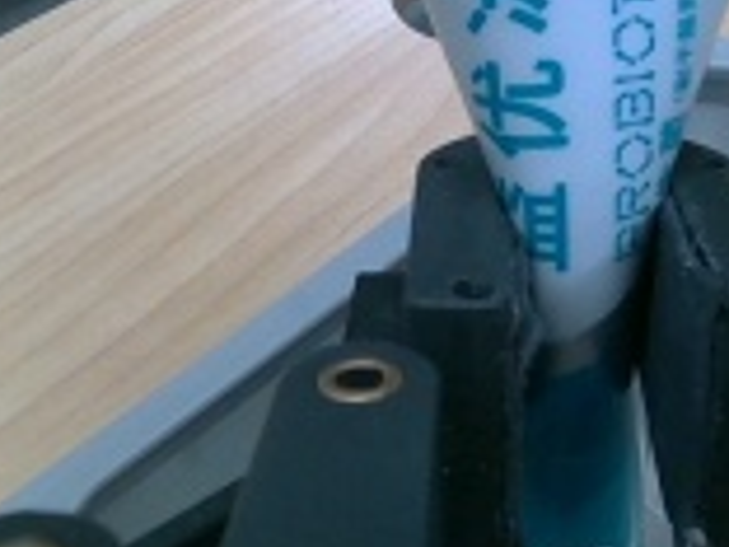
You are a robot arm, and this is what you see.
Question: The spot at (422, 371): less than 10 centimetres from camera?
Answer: Yes

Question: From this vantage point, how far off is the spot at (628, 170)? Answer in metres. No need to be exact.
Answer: About 0.08 metres

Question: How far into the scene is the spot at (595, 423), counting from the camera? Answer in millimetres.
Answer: About 97 millimetres

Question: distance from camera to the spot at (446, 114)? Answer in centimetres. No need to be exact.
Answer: About 29 centimetres

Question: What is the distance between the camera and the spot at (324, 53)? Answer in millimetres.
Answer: About 305 millimetres

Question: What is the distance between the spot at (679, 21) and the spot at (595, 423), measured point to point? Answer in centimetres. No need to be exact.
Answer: About 4 centimetres

